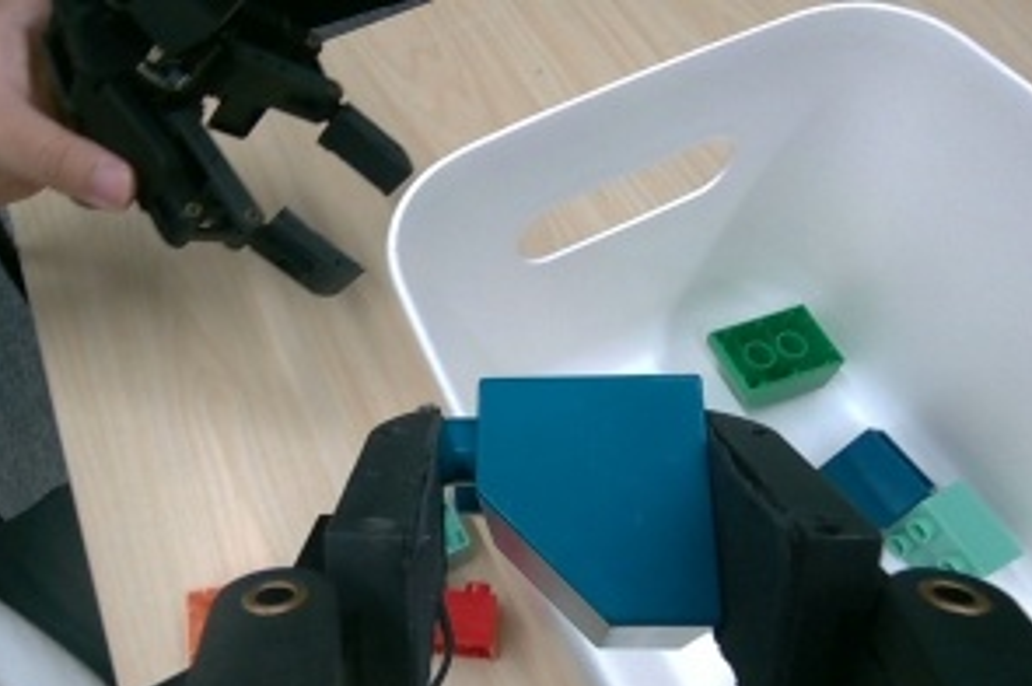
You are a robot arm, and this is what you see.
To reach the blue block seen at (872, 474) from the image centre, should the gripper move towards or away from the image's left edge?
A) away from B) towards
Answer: A
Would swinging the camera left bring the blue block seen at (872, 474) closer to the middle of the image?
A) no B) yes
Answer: A
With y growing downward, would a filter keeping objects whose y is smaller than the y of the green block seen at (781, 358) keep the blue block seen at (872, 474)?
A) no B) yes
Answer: A
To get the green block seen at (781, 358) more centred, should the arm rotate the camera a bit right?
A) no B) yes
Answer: B
